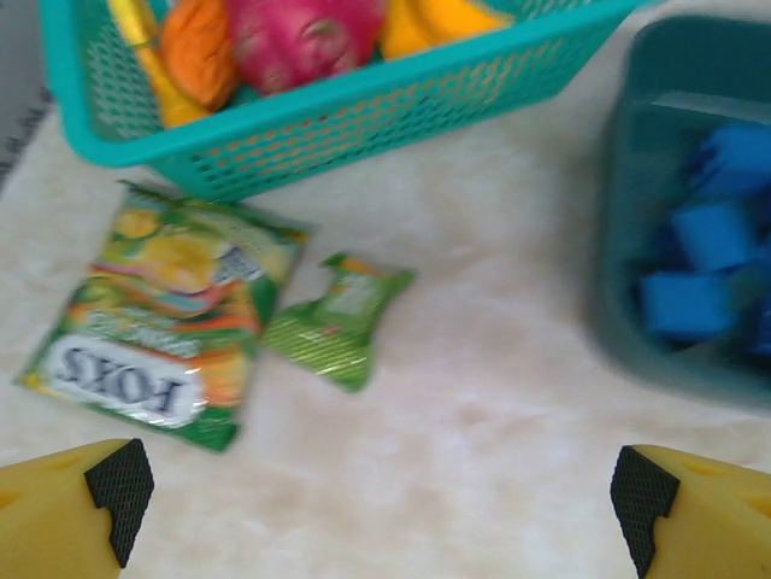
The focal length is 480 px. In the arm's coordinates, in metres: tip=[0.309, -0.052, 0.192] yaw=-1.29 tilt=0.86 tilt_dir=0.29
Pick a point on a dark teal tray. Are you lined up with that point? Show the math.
Dark teal tray: at (696, 69)
Spot straight below the gripper: (381, 487)
Offset right in the picture ≈ 0.212 m
Offset up in the picture ≈ 0.263 m
Picture right, in the arm's axes = (cos(yaw), sin(yaw)) = (cos(-1.29), sin(-1.29)) = (0.277, -0.961)
Picture up, in the arm's axes = (-sin(yaw), cos(yaw)) = (0.961, 0.277)
Move = offset right × picture right + offset up × picture up = 0.212 × (0.277, -0.961) + 0.263 × (0.961, 0.277) = (0.311, -0.131) m
Goal = tip + move = (0.309, -0.052) + (0.311, -0.131) = (0.620, -0.183) m
Length of the move = √(0.311² + (-0.131)²) = 0.337 m
Lined up (within 0.02 m)? 0.337 ≥ 0.02, so no
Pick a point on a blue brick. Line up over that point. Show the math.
Blue brick: at (687, 306)
Spot straight below the gripper: (381, 487)
Offset right in the picture ≈ 0.166 m
Offset up in the picture ≈ 0.091 m
Picture right, in the arm's axes = (cos(yaw), sin(yaw)) = (cos(-1.29), sin(-1.29)) = (0.277, -0.961)
Picture up, in the arm's axes = (-sin(yaw), cos(yaw)) = (0.961, 0.277)
Move = offset right × picture right + offset up × picture up = 0.166 × (0.277, -0.961) + 0.091 × (0.961, 0.277) = (0.133, -0.134) m
Goal = tip + move = (0.309, -0.052) + (0.133, -0.134) = (0.442, -0.186) m
Length of the move = √(0.133² + (-0.134)²) = 0.189 m
Lined up before the move (within 0.02 m)? 0.189 ≥ 0.02, so no
